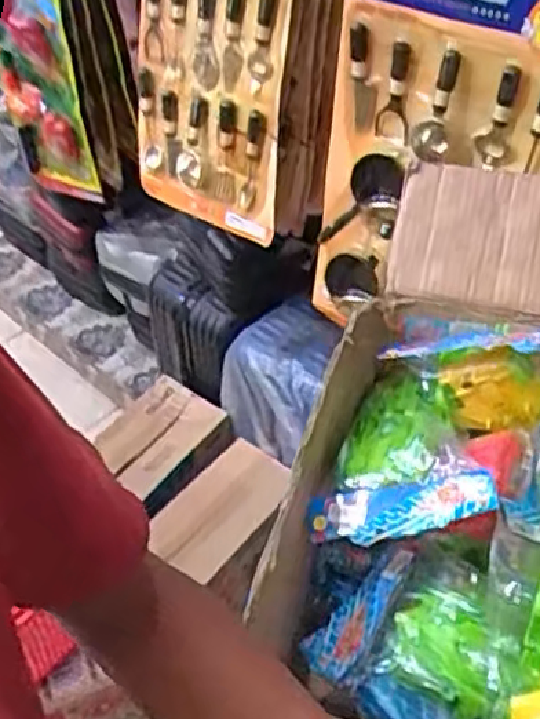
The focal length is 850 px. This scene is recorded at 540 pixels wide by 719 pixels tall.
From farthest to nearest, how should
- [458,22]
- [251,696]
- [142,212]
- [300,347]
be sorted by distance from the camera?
[142,212] > [300,347] > [458,22] > [251,696]

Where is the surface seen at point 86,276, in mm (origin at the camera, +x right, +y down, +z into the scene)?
(-406, -184, 1900)

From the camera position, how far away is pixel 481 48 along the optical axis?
0.859 metres

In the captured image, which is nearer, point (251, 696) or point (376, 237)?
point (251, 696)

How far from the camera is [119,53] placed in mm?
1488

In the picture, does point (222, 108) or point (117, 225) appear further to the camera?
point (117, 225)

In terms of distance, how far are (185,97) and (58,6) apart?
41.0cm

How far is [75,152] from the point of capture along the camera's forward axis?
61.04 inches

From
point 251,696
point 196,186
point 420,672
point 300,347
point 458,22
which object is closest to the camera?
point 251,696

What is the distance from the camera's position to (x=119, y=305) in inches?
74.78

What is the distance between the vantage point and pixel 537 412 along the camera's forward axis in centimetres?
76.7

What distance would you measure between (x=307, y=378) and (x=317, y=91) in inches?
18.55

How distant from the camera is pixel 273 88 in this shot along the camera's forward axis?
102.5 cm

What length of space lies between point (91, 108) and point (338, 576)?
3.483 ft

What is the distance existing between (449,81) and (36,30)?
2.667 feet

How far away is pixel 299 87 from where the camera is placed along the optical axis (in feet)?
3.390

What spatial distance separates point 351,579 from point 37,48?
1076 millimetres

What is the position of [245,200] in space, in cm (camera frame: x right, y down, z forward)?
(-3.1, -20.8, 111.4)

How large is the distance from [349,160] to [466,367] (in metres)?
0.341

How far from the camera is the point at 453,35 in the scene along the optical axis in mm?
870

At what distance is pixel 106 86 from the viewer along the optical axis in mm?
1513

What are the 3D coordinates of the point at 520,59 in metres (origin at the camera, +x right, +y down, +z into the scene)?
(0.249, -0.299, 0.839)

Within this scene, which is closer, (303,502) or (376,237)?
(303,502)
